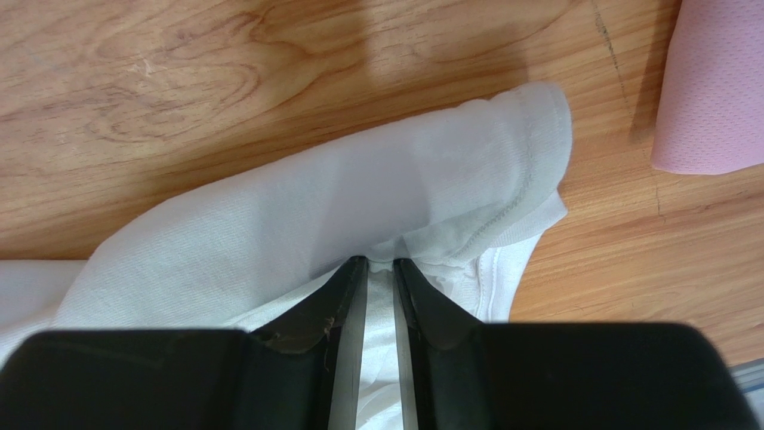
Operator: From the camera, how far is the white cloth near (428, 189)? No need to be exact.
Robot: Looks like 5 in.
Operator: The white cloth near (428, 189) sits on which side of the fingers, left or right?
Robot: Confirmed: right.
